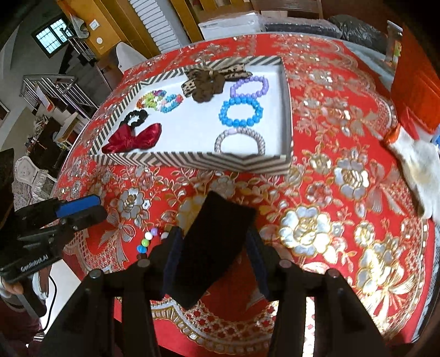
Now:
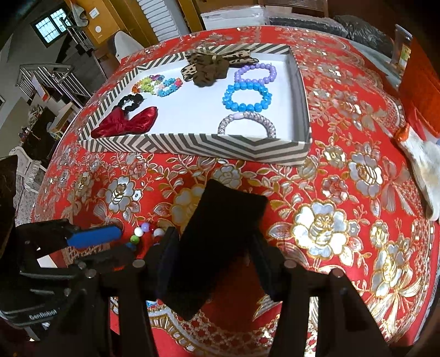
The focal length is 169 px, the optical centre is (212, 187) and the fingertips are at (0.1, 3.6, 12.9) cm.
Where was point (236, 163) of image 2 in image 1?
[231, 174]
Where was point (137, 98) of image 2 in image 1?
[141, 114]
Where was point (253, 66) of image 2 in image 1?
[247, 79]
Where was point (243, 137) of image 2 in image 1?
[233, 154]
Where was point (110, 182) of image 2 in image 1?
[122, 193]
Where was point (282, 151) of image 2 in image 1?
[268, 163]
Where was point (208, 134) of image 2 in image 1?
[204, 153]
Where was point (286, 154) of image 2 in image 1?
[272, 165]
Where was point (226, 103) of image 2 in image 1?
[221, 119]
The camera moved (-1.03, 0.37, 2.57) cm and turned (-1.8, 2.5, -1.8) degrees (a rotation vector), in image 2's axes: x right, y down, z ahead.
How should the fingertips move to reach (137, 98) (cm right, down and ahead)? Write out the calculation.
In image 1: (141, 114)
Lens distortion: too large to triangulate
Depth ≈ 25.1 cm
Right of the camera ≈ -13.6 cm
Down from the camera ≈ -16.1 cm
Offset = (right, down, depth) - fingertips = (-13.6, -16.1, 25.1) - (0.1, 3.6, 12.9) = (-13.7, -19.7, 12.2) cm
Would closing now pinch that exact spot? no
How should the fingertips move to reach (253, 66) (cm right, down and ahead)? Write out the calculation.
In image 1: (247, 79)
Lens distortion: too large to triangulate
Depth ≈ 21.0 cm
Right of the camera ≈ 6.5 cm
Down from the camera ≈ -19.4 cm
Offset = (right, down, depth) - fingertips = (6.5, -19.4, 21.0) - (0.1, 3.6, 12.9) = (6.4, -23.0, 8.1) cm
Would closing now pinch that exact spot? no
